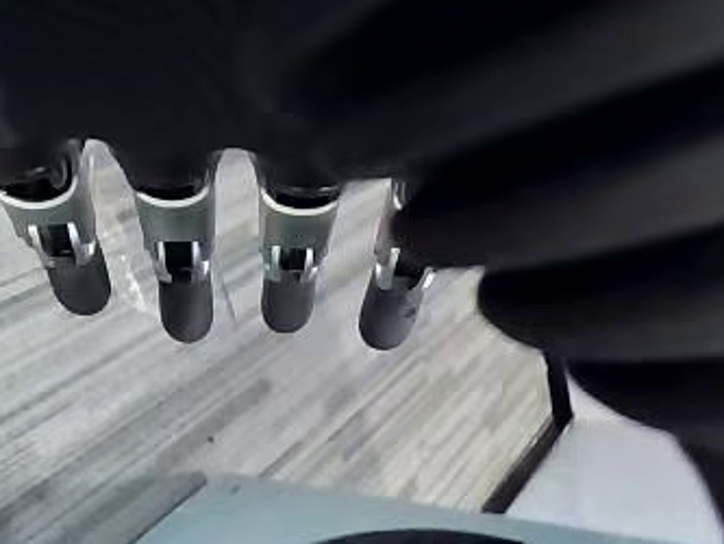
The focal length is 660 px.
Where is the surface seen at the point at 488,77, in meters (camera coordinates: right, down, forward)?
(0.012, -0.018, 0.067)

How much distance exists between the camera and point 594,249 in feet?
0.232

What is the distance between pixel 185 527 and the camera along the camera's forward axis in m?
0.615

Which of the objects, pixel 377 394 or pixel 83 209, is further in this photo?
pixel 377 394

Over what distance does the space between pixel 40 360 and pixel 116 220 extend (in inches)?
6.29

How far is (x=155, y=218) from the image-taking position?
0.147 m

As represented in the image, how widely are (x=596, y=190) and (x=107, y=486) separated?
2.219ft

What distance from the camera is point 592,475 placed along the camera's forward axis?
1130 millimetres

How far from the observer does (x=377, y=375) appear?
958 mm

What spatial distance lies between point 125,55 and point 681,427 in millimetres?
85

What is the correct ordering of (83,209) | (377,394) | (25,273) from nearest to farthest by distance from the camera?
(83,209) < (25,273) < (377,394)

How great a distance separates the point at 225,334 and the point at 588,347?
2.341 ft

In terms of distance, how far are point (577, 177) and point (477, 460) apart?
1152mm

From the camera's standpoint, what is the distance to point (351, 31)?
0.228 feet

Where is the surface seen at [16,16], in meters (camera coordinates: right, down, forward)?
(-0.040, -0.029, 0.080)

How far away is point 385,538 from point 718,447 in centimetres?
46.6

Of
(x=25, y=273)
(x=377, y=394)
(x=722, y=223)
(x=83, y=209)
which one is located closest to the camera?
(x=722, y=223)

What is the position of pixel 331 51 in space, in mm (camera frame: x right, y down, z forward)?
(-3, -22, 72)

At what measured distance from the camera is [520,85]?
0.216ft

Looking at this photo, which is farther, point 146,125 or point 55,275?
point 55,275

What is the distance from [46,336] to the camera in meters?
0.601

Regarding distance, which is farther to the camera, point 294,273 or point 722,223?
point 294,273

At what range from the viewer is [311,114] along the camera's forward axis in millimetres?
79
